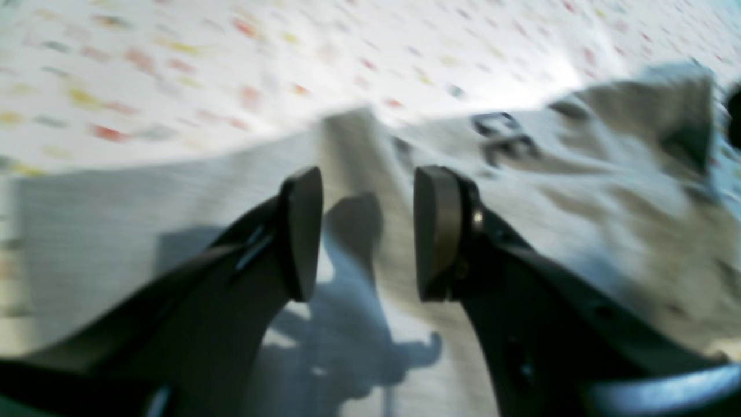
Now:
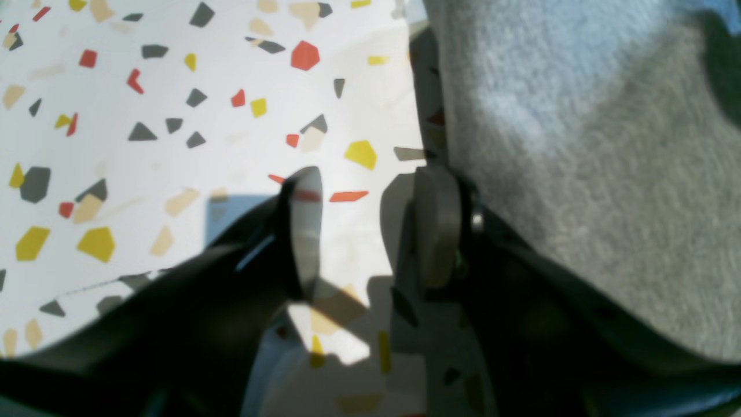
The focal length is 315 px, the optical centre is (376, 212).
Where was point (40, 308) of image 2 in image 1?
out of view
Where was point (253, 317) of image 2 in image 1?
on the gripper
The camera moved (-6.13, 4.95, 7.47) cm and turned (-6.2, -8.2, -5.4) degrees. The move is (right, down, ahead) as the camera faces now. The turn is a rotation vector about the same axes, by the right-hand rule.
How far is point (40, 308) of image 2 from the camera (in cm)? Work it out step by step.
Match in image 1: out of view, so can't triangulate
Depth by eye ~ 10.3 cm
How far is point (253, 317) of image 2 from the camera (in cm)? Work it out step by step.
Match in image 1: it moves with the camera, so can't triangulate
Depth by eye ~ 8.0 cm
